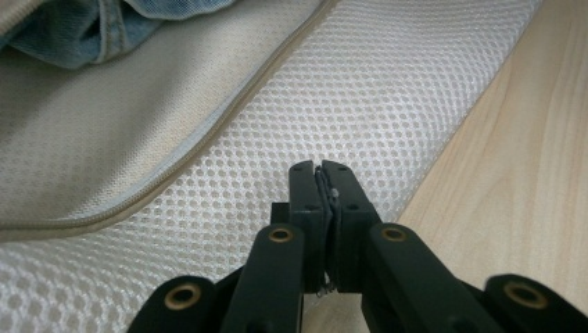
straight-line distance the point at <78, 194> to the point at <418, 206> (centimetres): 12.0
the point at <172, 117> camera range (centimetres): 12.7
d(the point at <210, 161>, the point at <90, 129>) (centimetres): 6.1
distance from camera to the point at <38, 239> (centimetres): 9.2
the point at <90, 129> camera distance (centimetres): 12.3
